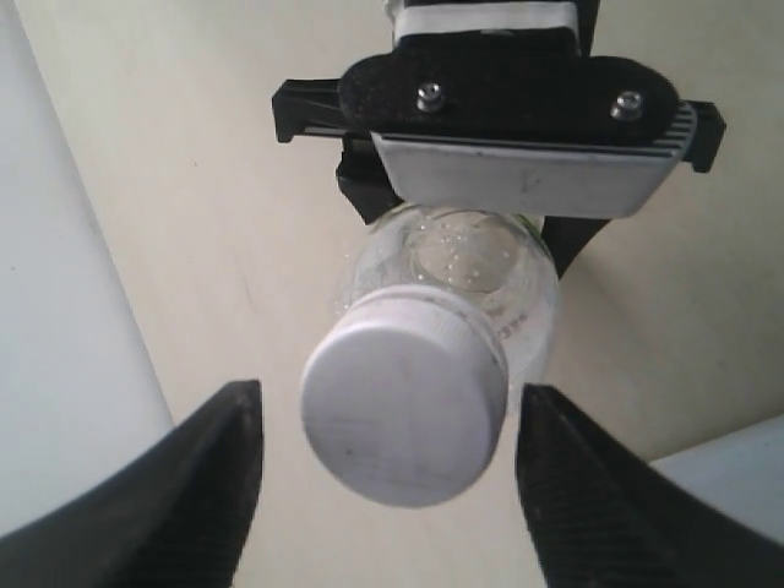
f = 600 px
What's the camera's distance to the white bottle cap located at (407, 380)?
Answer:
11.2 cm or so.
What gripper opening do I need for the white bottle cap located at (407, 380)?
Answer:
Maybe 4.0 cm.
